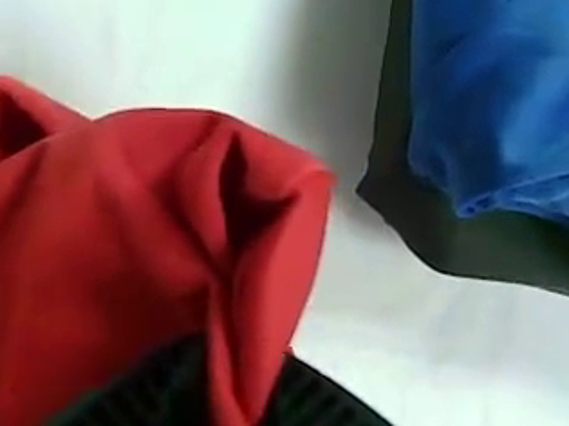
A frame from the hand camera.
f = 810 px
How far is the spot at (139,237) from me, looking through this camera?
roughly 138 millimeters
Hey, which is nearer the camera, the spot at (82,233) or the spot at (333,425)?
the spot at (333,425)
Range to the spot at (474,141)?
roughly 168 millimeters
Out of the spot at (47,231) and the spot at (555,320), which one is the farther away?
the spot at (555,320)
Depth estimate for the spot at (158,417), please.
roughly 112 millimeters
